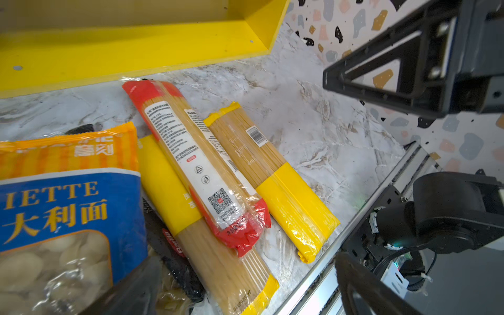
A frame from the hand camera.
(1) If the gripper moves right in the camera's view, relative to the yellow spaghetti pack seen at (308, 223) is it heading away from it or toward it?
Solution: Toward it.
(2) If the gripper moved left, as seen from its wrist camera, would that carry it toward the yellow spaghetti pack seen at (308, 223)?
Solution: No.
